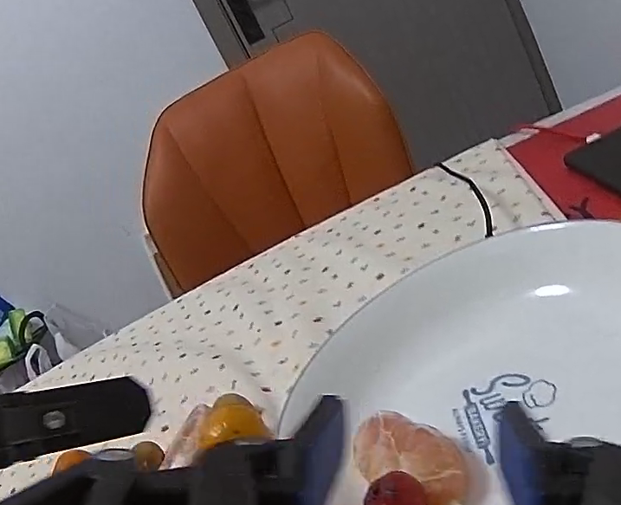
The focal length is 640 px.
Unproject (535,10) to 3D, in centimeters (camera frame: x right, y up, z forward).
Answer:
(64.1, 71.7, 172.4)

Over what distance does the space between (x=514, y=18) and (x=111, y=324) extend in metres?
1.684

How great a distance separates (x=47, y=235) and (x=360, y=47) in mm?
1208

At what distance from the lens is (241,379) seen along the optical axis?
1.441ft

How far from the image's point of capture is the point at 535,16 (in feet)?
5.719

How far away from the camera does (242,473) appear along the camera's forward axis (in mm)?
87

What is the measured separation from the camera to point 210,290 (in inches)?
25.46

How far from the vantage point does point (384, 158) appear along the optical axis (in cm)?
99.8

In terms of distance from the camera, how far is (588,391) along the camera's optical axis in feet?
0.850

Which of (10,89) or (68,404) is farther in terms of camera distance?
(10,89)

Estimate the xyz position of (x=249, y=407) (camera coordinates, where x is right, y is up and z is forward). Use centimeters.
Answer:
(-3.6, -8.6, 35.5)

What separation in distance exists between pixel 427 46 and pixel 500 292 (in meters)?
1.707

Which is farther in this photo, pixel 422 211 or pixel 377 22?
pixel 377 22

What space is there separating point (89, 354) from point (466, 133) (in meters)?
1.591

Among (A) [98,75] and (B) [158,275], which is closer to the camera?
(A) [98,75]

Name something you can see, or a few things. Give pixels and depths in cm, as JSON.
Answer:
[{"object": "white plate", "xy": [573, 259], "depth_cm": 31.2}]

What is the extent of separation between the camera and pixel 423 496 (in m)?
0.228

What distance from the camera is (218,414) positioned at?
1.137 feet
